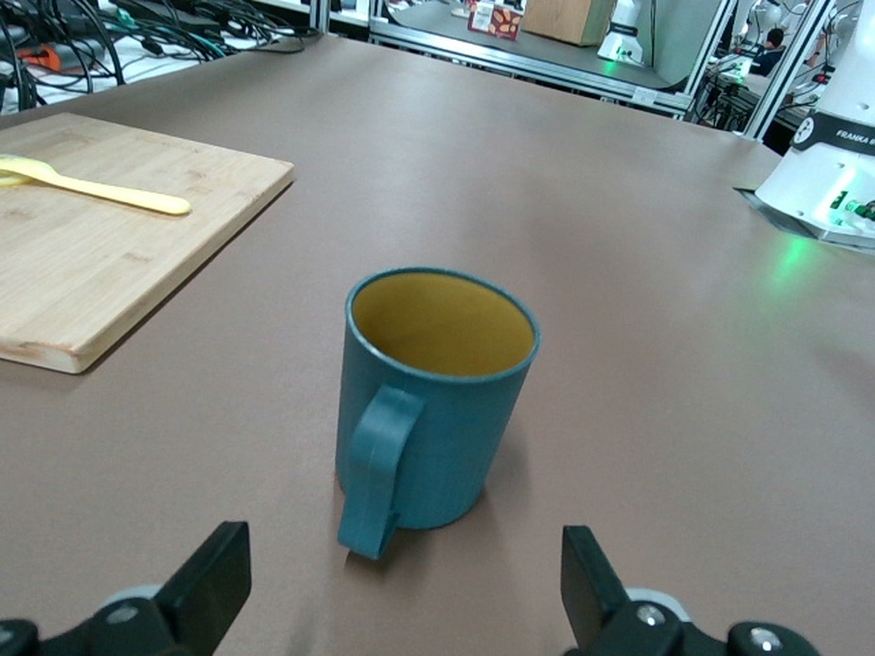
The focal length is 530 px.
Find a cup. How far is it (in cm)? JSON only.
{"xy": [442, 345], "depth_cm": 27.3}
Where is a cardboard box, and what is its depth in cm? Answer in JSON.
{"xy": [499, 21], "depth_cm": 226.1}
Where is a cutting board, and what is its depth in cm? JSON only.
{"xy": [89, 265], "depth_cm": 33.2}
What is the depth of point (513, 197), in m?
0.641
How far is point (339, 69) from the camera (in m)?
1.063
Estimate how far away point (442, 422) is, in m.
0.200
